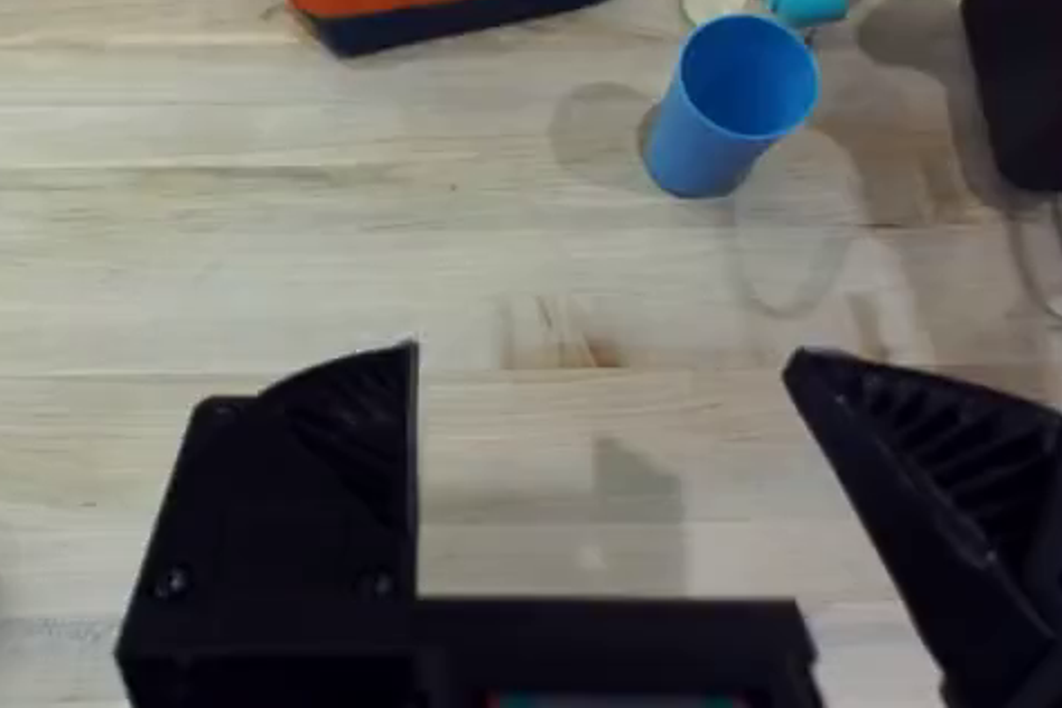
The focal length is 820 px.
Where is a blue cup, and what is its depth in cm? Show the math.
Location: (738, 101)
Edge pixels: (649, 174), (792, 32)
Apparent size = √((792 - 649)² + (174 - 32)²) = 202 px
True size ≈ 11.4 cm
Depth = focal length × true size / apparent size = 820 × 11.4 / 202 = 46.3 cm
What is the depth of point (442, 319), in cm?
50.8
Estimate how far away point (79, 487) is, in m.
0.481
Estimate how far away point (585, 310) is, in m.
0.510
